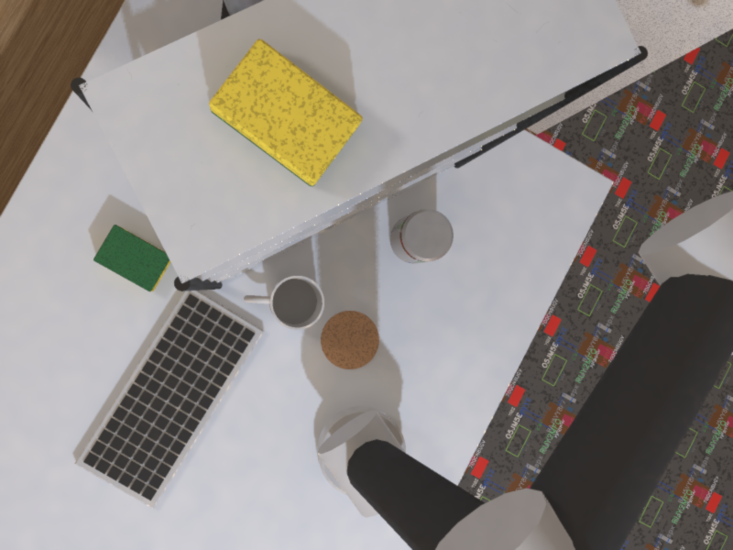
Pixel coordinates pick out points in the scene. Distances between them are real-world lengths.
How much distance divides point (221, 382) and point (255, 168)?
0.639 meters

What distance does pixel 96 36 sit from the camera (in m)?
1.727

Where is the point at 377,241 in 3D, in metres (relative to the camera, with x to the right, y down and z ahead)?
(0.016, -0.051, 1.254)

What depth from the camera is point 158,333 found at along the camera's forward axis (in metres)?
1.195

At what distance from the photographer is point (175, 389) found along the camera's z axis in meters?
1.197

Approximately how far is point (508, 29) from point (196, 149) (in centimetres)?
26.2

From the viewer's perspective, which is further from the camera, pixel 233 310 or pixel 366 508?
pixel 233 310

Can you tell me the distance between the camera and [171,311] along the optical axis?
1.199m

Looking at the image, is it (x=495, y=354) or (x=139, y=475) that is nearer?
(x=139, y=475)

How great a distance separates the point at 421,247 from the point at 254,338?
0.929ft

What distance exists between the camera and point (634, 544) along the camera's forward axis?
6.722 ft

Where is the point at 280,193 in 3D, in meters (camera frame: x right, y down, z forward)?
(-0.065, -0.062, 0.626)

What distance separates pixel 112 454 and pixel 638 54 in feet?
2.923

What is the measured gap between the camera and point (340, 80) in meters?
0.633

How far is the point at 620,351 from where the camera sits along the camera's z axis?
675mm

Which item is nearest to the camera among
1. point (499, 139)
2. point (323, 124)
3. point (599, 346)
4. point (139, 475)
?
point (323, 124)

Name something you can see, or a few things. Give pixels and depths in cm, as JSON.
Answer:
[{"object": "mug", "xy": [293, 302], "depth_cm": 123.2}, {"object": "sponge", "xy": [285, 112], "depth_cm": 60.3}, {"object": "can", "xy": [421, 236], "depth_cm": 115.1}, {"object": "keyboard", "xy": [169, 397], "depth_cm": 119.6}]

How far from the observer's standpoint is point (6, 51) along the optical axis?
1.354 metres
